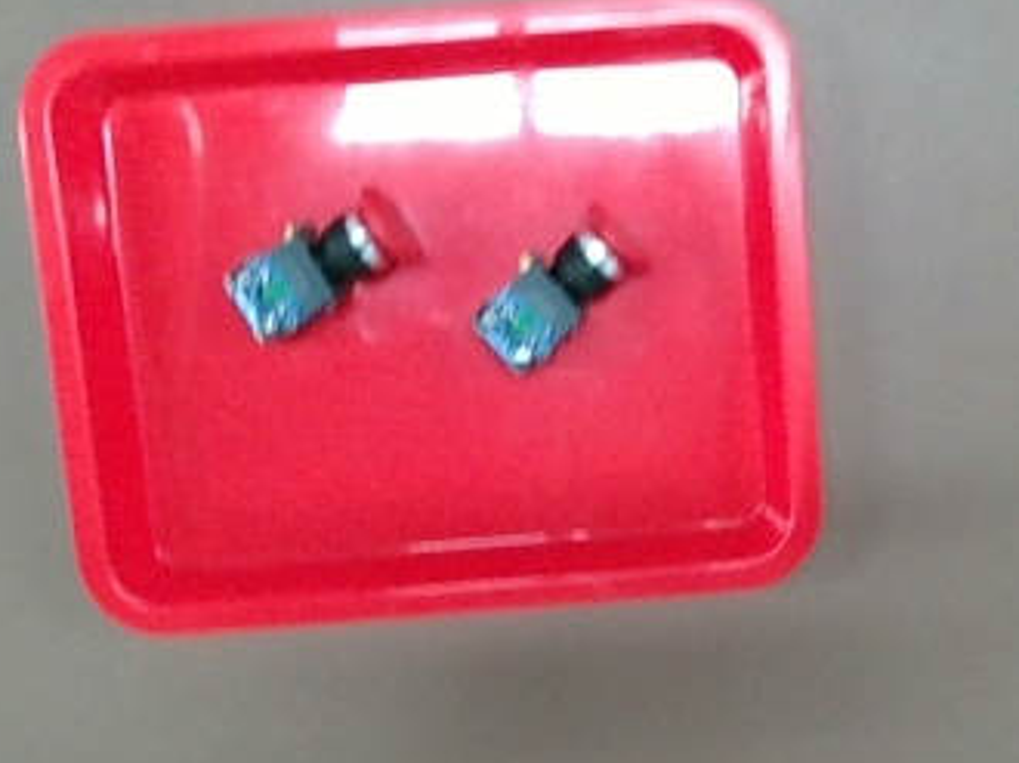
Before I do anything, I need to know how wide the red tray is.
33.2 centimetres
